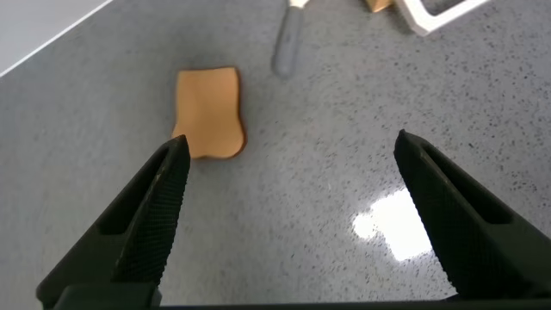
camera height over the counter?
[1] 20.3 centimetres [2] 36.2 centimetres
[2]
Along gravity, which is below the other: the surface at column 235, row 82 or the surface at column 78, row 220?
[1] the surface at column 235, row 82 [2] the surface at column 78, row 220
[2]
